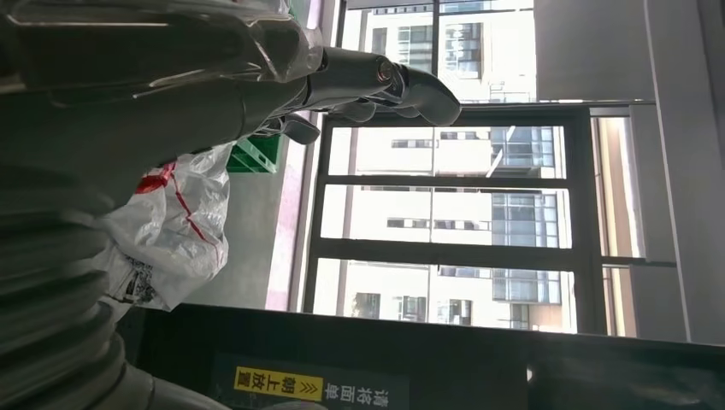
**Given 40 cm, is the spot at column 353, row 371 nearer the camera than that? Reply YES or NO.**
YES

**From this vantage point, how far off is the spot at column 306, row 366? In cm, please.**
34.6 cm

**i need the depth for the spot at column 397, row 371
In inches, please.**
13.0 in

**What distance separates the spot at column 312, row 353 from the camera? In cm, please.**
34.8 cm

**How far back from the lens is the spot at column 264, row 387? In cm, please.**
34.8 cm

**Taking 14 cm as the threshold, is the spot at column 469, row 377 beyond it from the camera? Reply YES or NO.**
YES

